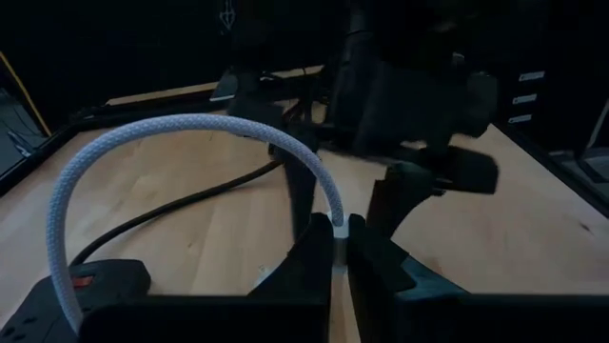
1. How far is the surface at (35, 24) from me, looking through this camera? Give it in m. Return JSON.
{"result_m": 0.968}
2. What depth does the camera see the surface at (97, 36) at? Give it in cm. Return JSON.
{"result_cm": 98.0}
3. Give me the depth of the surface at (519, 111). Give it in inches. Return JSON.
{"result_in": 24.7}
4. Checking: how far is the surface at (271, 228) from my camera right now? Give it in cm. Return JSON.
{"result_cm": 32.3}
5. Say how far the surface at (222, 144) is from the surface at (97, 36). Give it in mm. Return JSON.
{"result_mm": 830}
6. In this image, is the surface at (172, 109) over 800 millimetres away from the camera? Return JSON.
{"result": false}
